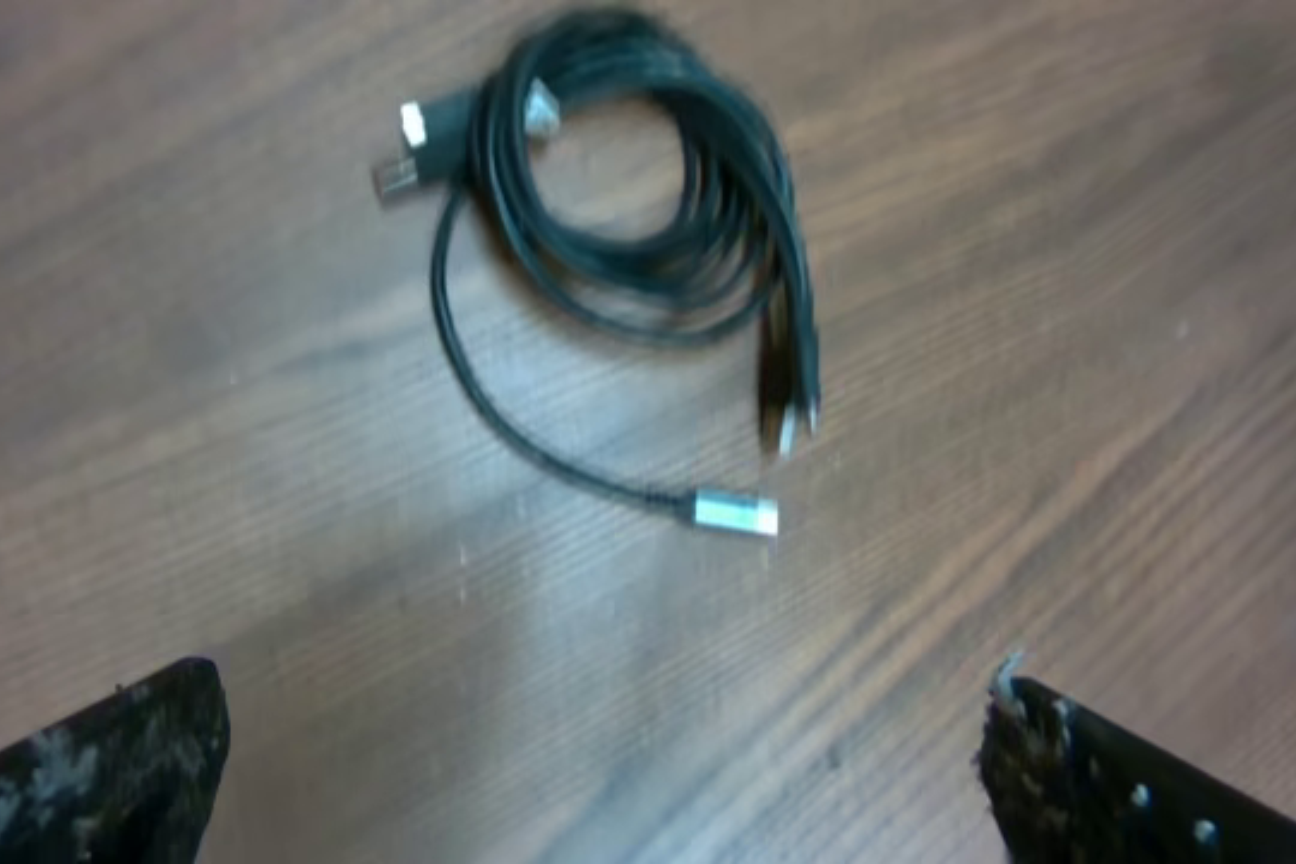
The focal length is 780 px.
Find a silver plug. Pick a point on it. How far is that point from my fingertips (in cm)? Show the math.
Where the fingertips would meet: pixel (609, 708), depth ≈ 9.5 cm
Silver plug: pixel (735, 512), depth ≈ 25.6 cm
Ahead = object depth - fingertip depth = 25.6 - 9.5 = 16.1 cm
Right of the fingertips ≈ 4.0 cm
Down from the fingertips ≈ -0.8 cm
Total distance = √(ahead² + right² + down²) = √(16.1² + 4.0² + (-0.8)²) = 16.6 cm
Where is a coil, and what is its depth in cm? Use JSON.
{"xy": [639, 169], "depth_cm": 26.8}
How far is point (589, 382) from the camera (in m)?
0.255
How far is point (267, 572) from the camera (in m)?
0.229
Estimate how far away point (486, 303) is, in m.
0.252
